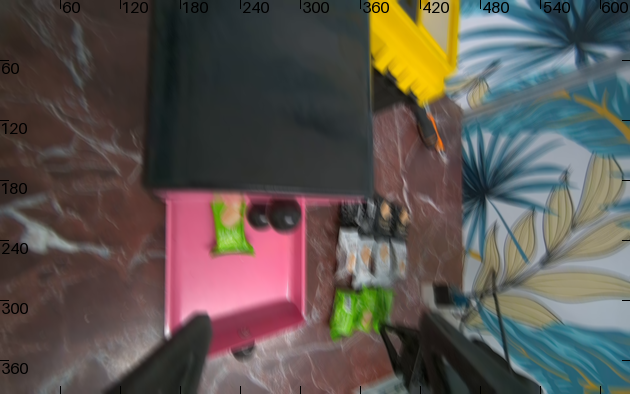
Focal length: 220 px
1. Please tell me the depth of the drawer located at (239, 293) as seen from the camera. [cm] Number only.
30.8
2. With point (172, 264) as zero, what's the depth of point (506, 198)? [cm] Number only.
41.8
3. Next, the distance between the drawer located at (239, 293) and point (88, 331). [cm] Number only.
15.3
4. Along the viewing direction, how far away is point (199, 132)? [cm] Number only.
13.3
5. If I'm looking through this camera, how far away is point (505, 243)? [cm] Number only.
65.6
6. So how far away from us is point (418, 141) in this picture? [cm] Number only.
59.9
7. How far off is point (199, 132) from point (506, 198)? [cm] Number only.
84.4
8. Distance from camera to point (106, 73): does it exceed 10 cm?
Yes.
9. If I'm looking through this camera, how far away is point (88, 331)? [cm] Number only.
22.9
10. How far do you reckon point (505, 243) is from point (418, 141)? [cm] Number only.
39.6
